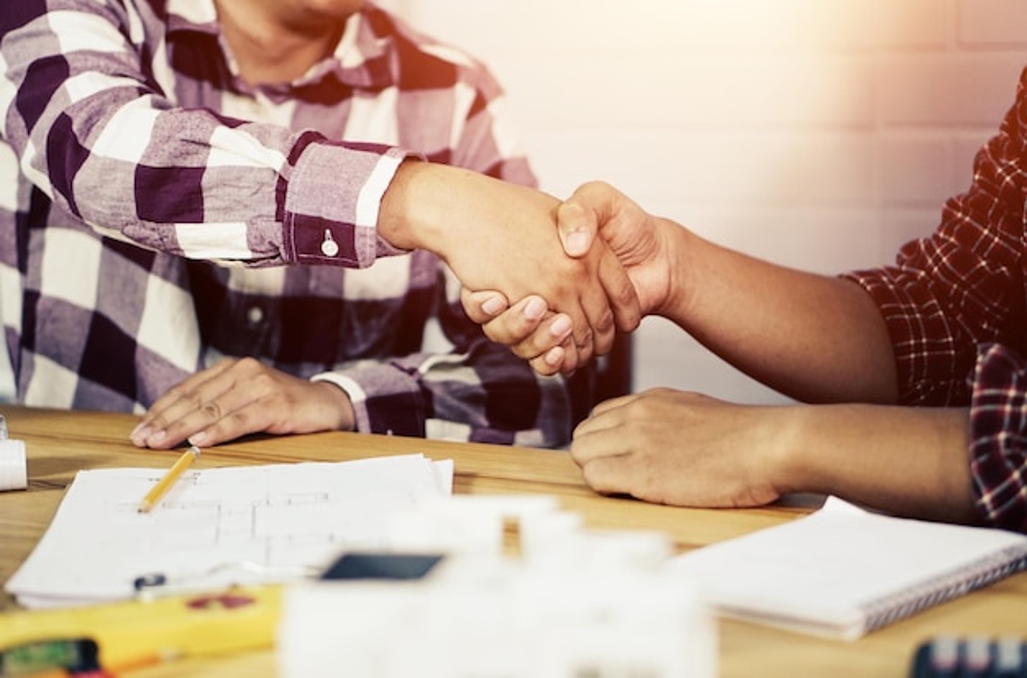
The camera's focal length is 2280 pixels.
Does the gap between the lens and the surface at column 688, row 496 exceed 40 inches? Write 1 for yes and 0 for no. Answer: 1
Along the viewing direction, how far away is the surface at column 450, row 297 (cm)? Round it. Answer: 272 centimeters
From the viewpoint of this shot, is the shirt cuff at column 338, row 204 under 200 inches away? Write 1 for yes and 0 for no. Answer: 1
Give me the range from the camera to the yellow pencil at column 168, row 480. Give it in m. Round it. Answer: 1.85 meters
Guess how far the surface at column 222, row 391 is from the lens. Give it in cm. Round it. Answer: 217 centimeters
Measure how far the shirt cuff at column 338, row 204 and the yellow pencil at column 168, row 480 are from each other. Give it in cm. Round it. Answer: 38 centimeters
